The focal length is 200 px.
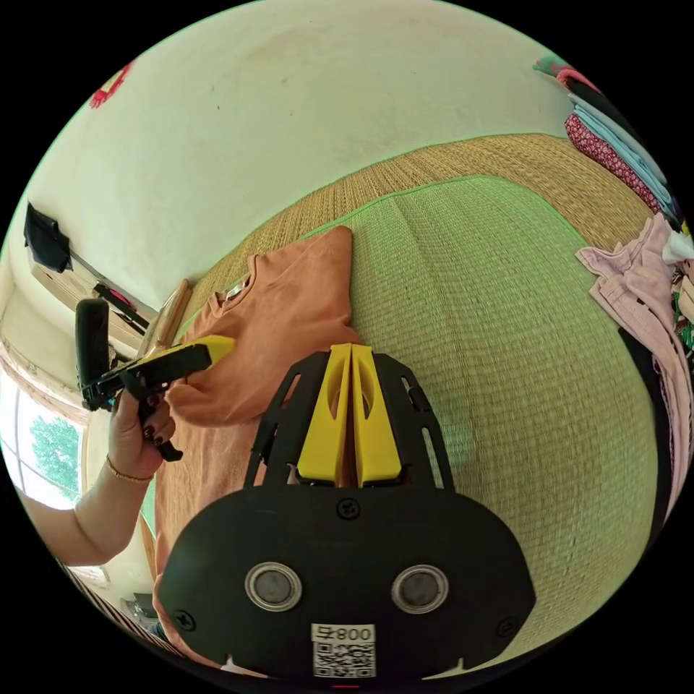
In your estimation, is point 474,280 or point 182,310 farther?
point 182,310

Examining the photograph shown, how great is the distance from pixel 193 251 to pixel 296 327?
79.8 centimetres

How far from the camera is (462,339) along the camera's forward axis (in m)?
0.15

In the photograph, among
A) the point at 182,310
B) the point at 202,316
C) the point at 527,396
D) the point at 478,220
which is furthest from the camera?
the point at 182,310

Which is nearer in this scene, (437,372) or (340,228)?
(437,372)

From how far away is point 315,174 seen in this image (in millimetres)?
452

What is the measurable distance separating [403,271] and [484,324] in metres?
0.11

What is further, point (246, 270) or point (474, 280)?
point (246, 270)

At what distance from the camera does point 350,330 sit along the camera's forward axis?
20.5 centimetres

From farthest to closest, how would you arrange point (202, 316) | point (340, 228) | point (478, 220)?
point (202, 316)
point (340, 228)
point (478, 220)

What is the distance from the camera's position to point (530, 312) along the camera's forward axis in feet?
0.43

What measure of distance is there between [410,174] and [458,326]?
1.280ft

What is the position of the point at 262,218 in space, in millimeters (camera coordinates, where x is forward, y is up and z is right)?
(562, 450, -299)

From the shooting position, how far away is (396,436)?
70 mm

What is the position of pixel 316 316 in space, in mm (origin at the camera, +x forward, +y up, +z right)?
(225, 40, -39)

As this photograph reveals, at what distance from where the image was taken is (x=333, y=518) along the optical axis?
0.138 ft

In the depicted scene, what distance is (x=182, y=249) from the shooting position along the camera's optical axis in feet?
1.95

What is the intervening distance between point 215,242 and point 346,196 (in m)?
0.56

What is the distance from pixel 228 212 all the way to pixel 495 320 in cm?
79.1

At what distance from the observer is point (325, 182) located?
0.48 m

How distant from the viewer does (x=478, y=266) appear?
173mm

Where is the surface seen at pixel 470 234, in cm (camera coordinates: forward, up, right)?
(19.2, 13.8, 14.3)

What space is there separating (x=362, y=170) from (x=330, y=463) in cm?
65.3
